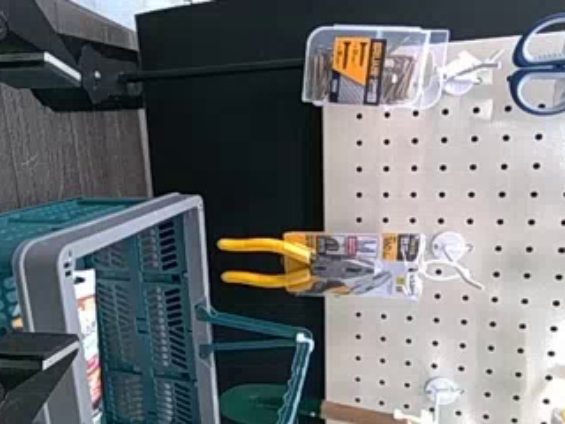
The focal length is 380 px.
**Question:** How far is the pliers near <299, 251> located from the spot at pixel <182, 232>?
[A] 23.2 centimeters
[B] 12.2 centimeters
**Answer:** [B] 12.2 centimeters

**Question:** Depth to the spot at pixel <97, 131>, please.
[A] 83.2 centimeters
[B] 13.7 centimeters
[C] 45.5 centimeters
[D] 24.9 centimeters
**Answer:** [C] 45.5 centimeters

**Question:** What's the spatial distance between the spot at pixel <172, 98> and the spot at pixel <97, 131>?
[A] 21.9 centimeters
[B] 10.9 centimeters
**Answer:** [B] 10.9 centimeters

